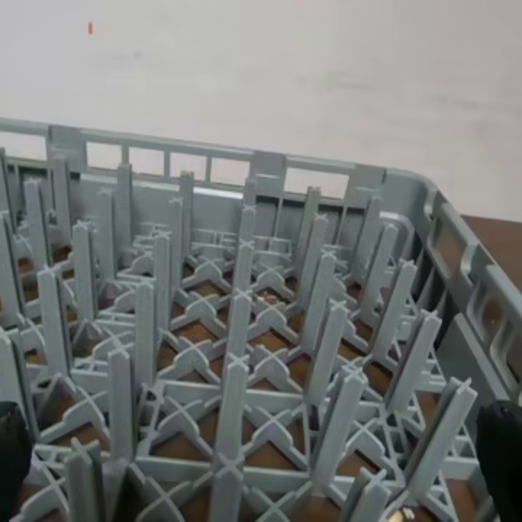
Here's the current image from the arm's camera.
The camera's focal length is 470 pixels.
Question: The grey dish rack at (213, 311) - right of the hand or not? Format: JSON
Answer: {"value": false}

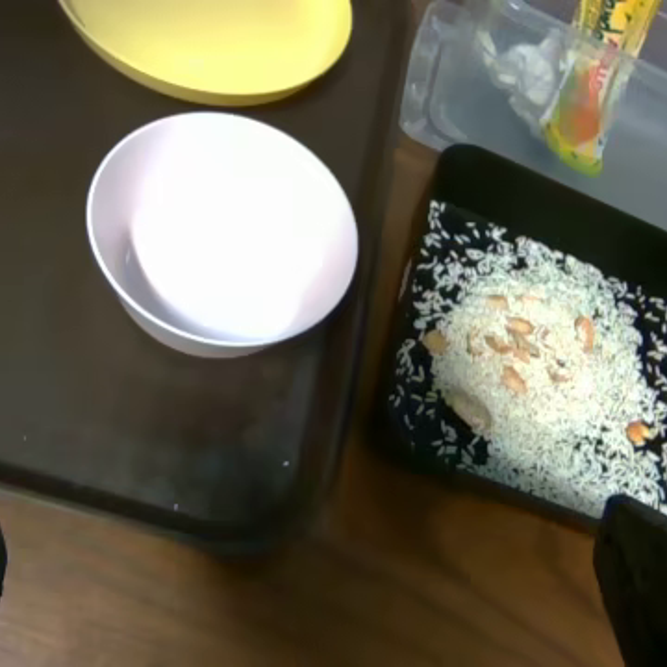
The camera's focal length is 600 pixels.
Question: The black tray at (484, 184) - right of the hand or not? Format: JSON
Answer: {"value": true}

